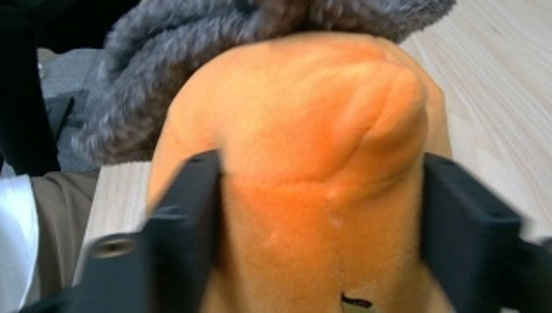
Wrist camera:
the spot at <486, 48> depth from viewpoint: 33 centimetres
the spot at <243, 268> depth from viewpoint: 8 centimetres
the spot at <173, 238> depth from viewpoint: 7 centimetres
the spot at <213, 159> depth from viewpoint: 9 centimetres
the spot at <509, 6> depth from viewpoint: 39 centimetres
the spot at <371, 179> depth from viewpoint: 8 centimetres
